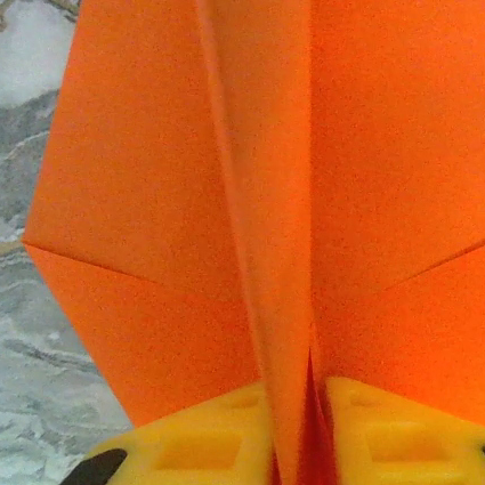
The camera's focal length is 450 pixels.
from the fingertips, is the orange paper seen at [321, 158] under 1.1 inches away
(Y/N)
N.
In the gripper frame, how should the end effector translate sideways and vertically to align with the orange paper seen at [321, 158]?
0.1 inches right, then 2.0 inches up.
